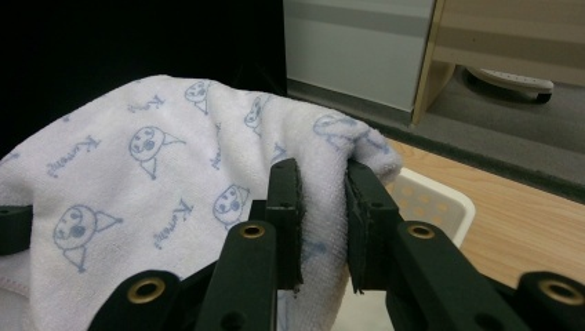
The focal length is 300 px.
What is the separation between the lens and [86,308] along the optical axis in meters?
0.126

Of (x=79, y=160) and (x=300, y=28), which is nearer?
(x=79, y=160)

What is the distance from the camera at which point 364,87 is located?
1.429 meters

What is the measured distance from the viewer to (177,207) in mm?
143

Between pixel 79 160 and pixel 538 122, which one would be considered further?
pixel 538 122

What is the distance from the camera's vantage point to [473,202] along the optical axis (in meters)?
0.328

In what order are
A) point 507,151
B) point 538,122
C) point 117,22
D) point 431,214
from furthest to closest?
1. point 538,122
2. point 507,151
3. point 117,22
4. point 431,214

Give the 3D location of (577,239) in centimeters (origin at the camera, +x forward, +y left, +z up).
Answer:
(28.6, -27.3, -7.1)

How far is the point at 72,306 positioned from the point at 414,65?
1.344 meters

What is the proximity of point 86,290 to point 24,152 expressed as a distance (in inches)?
3.10

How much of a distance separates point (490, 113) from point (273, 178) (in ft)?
5.432

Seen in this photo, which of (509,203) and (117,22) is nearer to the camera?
(509,203)

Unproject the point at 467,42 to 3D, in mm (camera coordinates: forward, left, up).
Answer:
(1099, -646, 455)

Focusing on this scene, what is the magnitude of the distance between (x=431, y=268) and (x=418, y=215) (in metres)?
0.219

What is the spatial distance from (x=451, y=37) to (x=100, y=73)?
119.5 centimetres

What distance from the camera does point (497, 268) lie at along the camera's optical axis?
0.270m

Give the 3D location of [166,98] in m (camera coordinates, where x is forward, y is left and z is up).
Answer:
(0.179, 0.075, 0.040)

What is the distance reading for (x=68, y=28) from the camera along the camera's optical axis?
0.741m

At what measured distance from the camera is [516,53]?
3.404 ft

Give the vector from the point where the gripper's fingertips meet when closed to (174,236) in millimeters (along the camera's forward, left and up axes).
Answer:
(21, 61, -25)

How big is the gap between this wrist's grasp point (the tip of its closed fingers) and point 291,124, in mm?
32

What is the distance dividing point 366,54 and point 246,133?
4.282 ft

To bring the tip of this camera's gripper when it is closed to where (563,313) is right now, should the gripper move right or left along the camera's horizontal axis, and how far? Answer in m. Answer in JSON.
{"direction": "right", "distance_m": 0.037}

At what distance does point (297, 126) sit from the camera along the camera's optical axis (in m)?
0.125

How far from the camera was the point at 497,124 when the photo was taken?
4.443 ft

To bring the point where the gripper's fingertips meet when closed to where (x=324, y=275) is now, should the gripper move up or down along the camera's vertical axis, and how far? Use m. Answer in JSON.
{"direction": "down", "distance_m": 0.027}

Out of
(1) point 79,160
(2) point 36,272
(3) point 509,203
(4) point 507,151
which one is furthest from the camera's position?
(4) point 507,151
